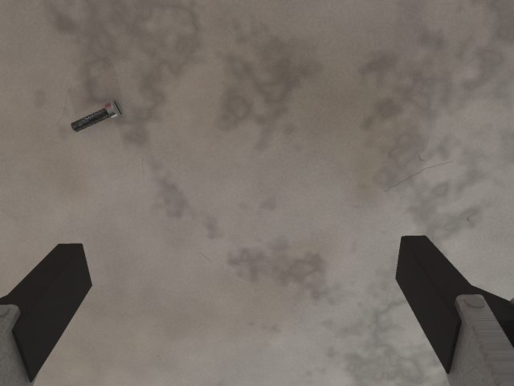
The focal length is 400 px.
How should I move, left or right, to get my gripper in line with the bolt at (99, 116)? left
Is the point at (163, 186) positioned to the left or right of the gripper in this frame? left
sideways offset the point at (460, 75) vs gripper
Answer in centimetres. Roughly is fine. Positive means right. 8
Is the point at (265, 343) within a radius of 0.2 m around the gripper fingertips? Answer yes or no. yes
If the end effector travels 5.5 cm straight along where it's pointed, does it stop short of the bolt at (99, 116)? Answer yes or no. no
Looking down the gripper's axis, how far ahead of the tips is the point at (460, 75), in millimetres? 32
